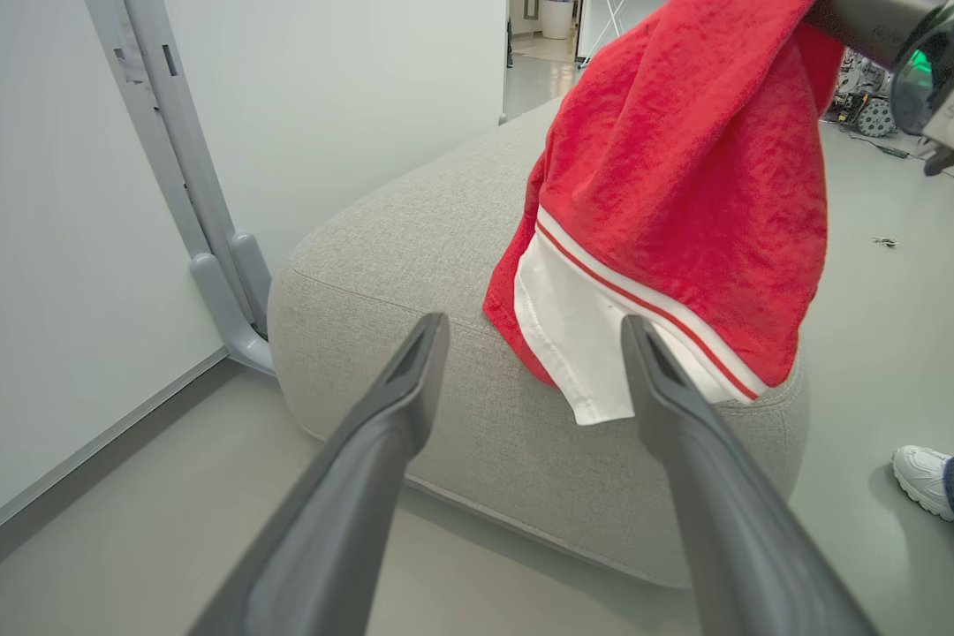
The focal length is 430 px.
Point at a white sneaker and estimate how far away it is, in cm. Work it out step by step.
Pixel: (920, 478)
Endpoints: (920, 446), (925, 508)
Apparent size = √((925 - 920)² + (508 - 446)²) = 62 px
Real size ≈ 9.2 cm
Distance from the camera = focal length · real size / apparent size = 430 · 9.2 / 62 = 63.8 cm
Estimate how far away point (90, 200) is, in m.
0.469
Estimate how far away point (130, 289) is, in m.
0.533
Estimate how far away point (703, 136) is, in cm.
18.2
